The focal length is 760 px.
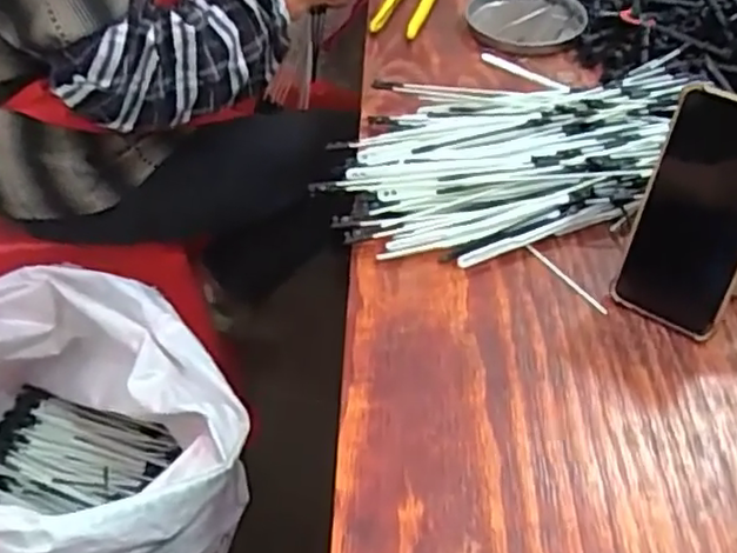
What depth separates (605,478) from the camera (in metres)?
0.446

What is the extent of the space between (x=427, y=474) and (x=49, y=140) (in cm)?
58.5

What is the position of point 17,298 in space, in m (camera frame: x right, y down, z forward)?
(-0.396, 0.022, 0.927)

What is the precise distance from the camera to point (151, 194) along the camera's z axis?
882 mm

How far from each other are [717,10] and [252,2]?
0.483 meters

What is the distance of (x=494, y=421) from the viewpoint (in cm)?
47.0

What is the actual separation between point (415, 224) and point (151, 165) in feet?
1.393

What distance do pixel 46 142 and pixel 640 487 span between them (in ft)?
2.235

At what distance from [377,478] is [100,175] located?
0.546 metres

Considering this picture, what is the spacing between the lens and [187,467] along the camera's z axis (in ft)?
2.578

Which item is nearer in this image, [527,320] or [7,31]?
[527,320]

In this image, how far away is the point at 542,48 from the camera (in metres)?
0.767

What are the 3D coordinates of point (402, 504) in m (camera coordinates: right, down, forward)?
(0.021, 0.129, 0.440)

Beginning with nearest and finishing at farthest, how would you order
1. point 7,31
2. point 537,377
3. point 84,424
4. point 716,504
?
point 716,504, point 537,377, point 7,31, point 84,424

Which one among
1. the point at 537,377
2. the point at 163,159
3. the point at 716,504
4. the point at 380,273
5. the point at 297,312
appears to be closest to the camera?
the point at 716,504

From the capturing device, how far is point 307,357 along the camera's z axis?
1.303m

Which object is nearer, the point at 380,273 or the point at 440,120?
the point at 380,273

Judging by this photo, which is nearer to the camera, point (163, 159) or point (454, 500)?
point (454, 500)

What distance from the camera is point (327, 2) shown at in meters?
0.863

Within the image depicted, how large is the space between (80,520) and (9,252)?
1.283 feet

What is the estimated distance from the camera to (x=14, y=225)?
0.976 m

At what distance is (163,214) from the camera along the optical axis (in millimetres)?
903

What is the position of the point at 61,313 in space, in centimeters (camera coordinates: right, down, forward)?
(-35.4, 4.1, 94.4)
